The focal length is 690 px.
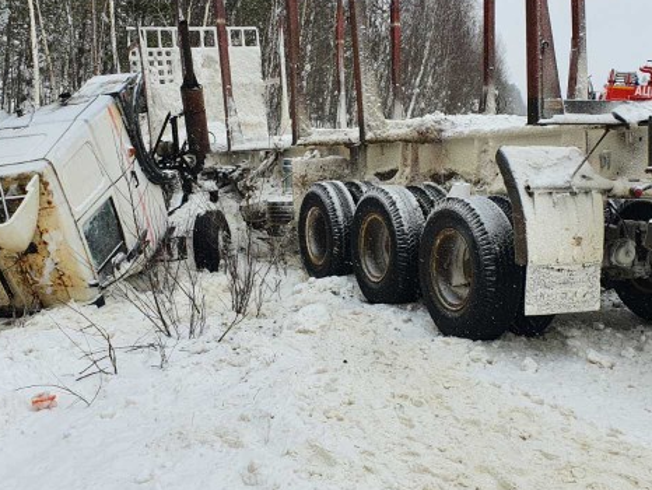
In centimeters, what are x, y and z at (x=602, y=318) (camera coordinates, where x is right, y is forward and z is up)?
(212, 523, -56)

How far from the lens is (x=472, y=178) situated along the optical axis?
218 inches

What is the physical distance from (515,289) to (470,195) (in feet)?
3.39

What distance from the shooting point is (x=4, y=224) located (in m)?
5.18

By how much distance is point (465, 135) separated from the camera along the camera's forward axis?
17.9 ft

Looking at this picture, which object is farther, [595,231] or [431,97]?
[431,97]

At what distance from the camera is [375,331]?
4.79 m

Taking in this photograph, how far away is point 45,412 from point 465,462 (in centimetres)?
205

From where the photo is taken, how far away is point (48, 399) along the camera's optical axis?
367cm

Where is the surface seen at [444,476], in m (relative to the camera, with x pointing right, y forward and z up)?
(0.47, 2.79, -0.90)

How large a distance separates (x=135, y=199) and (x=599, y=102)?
450 cm

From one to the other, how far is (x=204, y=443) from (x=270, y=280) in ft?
12.3

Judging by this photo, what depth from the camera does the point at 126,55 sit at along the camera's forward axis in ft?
90.1

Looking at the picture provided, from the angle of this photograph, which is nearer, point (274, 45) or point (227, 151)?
point (227, 151)

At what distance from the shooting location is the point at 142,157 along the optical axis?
23.7 feet

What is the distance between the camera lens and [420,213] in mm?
5450

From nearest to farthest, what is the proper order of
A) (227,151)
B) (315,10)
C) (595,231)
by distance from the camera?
(595,231), (227,151), (315,10)

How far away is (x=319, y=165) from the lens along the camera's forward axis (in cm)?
796

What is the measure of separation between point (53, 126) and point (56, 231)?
3.45 feet

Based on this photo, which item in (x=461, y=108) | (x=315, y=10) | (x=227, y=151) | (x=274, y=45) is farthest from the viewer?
(x=461, y=108)

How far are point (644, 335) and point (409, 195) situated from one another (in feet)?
6.64

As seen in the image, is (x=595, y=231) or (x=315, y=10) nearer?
(x=595, y=231)

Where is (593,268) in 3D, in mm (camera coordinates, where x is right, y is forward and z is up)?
(1558, 3950, -136)
